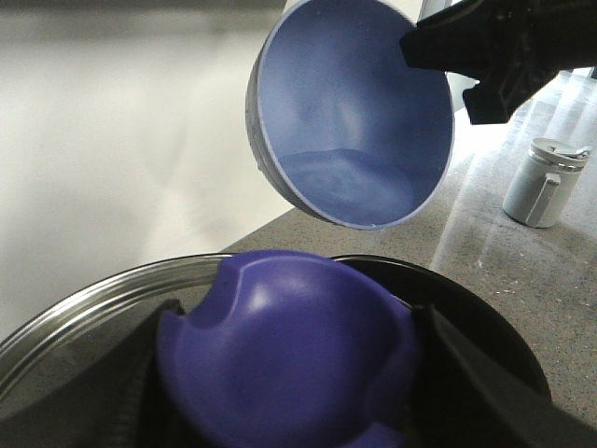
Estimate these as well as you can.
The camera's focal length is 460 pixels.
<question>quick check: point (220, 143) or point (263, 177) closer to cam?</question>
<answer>Point (220, 143)</answer>
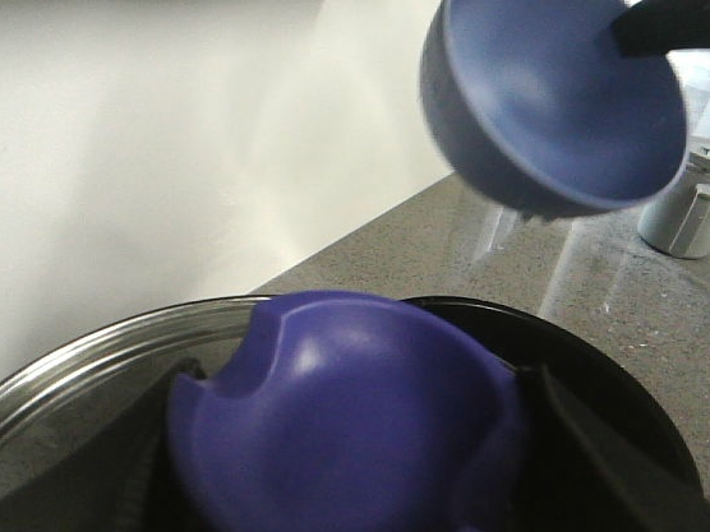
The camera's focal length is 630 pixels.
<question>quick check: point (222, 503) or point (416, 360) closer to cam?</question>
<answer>Point (222, 503)</answer>
